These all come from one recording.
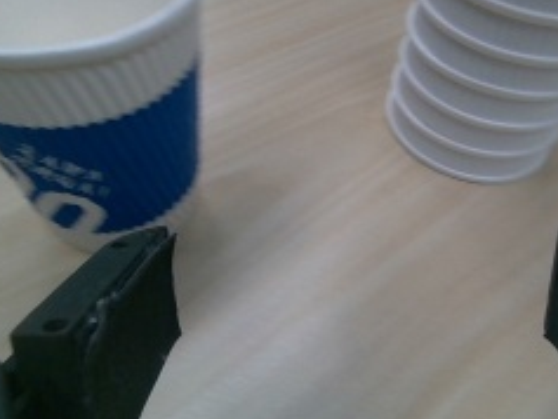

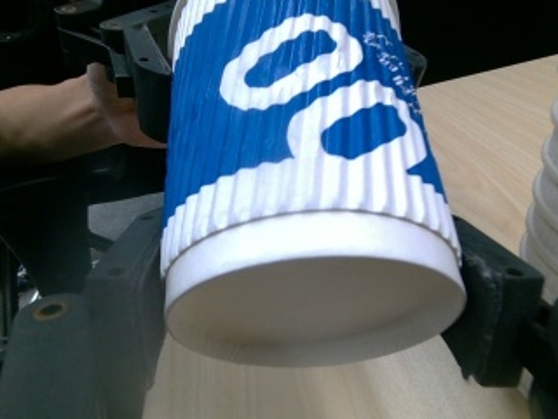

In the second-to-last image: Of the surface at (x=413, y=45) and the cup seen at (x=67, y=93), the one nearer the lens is the cup seen at (x=67, y=93).
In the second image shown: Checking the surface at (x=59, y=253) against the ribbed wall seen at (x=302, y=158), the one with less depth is the ribbed wall seen at (x=302, y=158).
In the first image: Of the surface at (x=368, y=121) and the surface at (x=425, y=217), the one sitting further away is the surface at (x=368, y=121).
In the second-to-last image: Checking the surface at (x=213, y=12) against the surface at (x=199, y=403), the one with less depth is the surface at (x=199, y=403).
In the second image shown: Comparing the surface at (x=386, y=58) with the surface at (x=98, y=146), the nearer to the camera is the surface at (x=386, y=58).
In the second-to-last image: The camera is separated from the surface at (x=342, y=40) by 28 centimeters.
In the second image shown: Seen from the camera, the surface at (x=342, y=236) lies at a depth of 6 centimeters.
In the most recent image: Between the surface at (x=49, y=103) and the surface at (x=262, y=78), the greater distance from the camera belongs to the surface at (x=49, y=103).
